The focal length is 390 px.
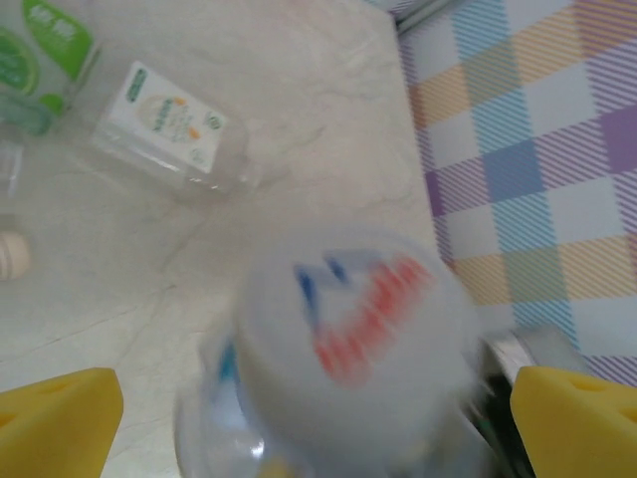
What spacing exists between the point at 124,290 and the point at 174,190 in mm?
102

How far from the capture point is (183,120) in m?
0.328

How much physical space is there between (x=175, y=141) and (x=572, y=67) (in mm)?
599

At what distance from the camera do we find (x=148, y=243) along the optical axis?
342 mm

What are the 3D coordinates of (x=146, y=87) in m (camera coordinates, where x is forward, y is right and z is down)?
(0.309, -0.132, -0.122)

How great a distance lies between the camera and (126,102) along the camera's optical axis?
29.7cm

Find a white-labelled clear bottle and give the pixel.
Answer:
(169, 139)

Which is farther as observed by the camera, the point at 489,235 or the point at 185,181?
the point at 489,235

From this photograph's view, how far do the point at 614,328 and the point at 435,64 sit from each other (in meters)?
0.536

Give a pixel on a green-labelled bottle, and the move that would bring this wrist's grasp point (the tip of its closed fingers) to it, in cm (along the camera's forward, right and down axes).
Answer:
(45, 50), offset (16.8, -18.1, -16.3)

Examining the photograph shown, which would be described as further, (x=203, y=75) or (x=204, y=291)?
(x=203, y=75)

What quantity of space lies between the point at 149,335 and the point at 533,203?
602 millimetres

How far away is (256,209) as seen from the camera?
16.83 inches

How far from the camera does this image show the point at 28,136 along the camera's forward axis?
0.294 metres

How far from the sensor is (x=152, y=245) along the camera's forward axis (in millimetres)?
344

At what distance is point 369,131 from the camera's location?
23.56 inches

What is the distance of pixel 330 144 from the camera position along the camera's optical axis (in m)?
0.532

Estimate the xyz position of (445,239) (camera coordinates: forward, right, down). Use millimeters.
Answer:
(748, 254, -2)
